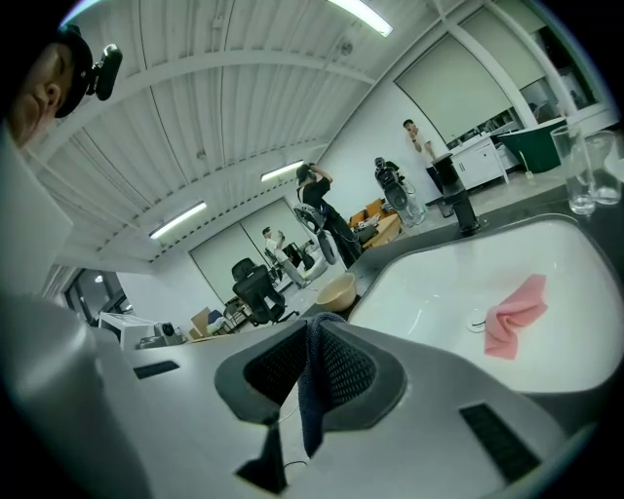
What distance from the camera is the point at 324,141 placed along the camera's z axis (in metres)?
3.373

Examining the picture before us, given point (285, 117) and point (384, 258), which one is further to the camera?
point (285, 117)

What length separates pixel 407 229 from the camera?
2.472 metres

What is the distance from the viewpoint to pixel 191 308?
3240 mm

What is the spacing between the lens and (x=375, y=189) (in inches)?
133.90

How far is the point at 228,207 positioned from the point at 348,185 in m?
3.455

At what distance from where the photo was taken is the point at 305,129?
8.778 ft

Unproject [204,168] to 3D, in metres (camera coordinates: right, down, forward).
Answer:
(-1.825, -1.360, 1.956)

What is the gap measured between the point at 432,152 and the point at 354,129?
1904 mm

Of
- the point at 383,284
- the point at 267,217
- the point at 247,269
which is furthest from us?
the point at 267,217

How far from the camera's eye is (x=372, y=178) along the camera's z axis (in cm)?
329.7

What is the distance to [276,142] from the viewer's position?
2.591 meters

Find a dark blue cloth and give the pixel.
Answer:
[311,390]

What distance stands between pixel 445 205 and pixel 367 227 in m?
1.376

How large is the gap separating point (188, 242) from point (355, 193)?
491.5cm

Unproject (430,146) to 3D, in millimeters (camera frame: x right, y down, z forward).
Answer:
(2052, -1796, 1857)

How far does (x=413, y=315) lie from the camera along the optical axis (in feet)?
0.685

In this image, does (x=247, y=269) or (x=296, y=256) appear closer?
(x=247, y=269)
